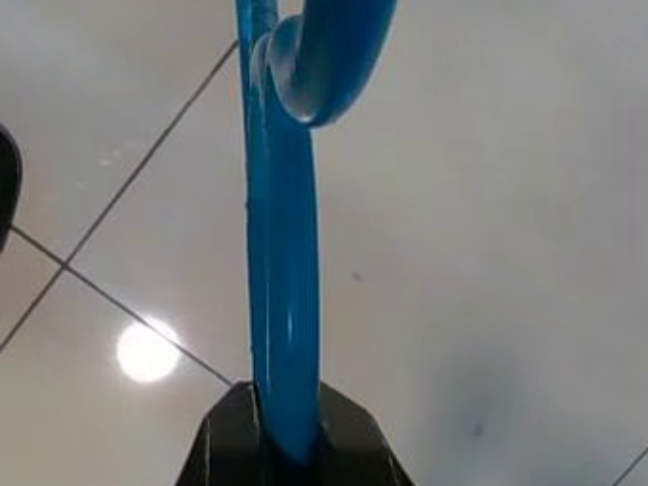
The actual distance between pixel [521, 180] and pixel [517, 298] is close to 0.107 metres.
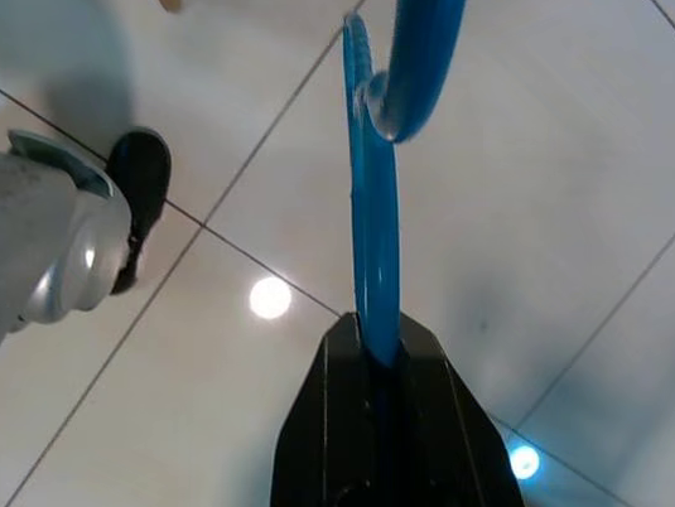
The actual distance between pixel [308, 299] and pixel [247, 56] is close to 0.307 metres.
